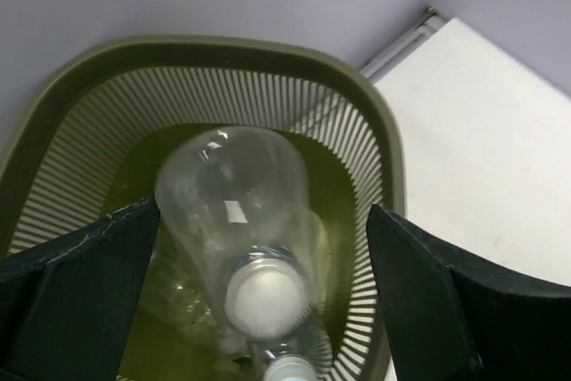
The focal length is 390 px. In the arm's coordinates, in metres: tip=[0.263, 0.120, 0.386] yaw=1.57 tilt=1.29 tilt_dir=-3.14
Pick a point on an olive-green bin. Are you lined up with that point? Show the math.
Olive-green bin: pixel (93, 140)
Spot straight below the gripper: (281, 296)
Gap right in the image ≈ -0.151 m
Gap up in the image ≈ 0.101 m
Image right, in the arm's axes = (cos(yaw), sin(yaw)) = (cos(1.57), sin(1.57)) = (0.001, 1.000)
Image up, in the arm's axes = (-sin(yaw), cos(yaw)) = (-1.000, 0.001)
Move = gap right × image right + gap up × image up = -0.151 × (0.001, 1.000) + 0.101 × (-1.000, 0.001) = (-0.101, -0.151) m
Target = tip + move = (0.263, 0.120) + (-0.101, -0.151) = (0.162, -0.031) m
Distance to move = √((-0.101)² + (-0.151)²) = 0.182 m
Lined up (within 0.02 m)? 0.182 ≥ 0.02, so no
